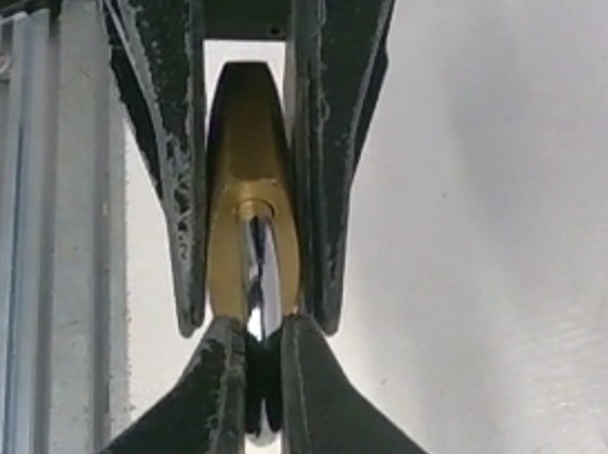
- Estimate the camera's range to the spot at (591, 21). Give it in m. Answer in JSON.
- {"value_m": 0.32}
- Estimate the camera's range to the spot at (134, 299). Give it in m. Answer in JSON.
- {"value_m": 0.36}
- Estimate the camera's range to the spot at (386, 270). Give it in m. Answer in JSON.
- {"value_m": 0.32}
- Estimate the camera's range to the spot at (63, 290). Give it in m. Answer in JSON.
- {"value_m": 0.37}
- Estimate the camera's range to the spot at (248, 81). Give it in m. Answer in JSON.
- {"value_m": 0.17}
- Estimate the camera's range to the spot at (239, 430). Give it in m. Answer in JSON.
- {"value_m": 0.09}
